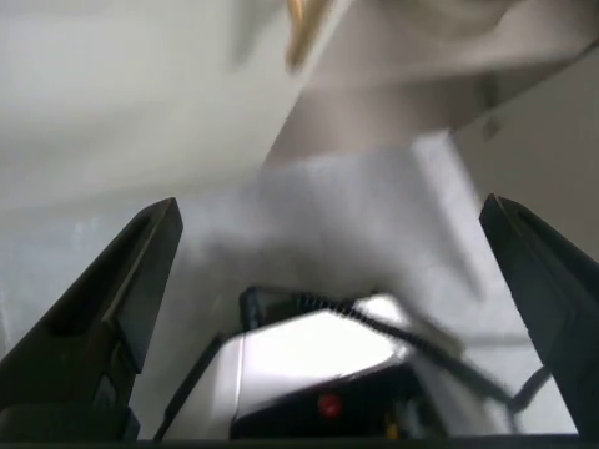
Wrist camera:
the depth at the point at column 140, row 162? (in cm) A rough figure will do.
37
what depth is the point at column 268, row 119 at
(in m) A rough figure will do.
0.35
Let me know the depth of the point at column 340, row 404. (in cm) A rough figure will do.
52
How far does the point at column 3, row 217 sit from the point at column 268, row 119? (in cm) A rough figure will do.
30
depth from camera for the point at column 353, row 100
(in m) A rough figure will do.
0.69
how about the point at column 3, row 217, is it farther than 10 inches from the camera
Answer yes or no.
Yes
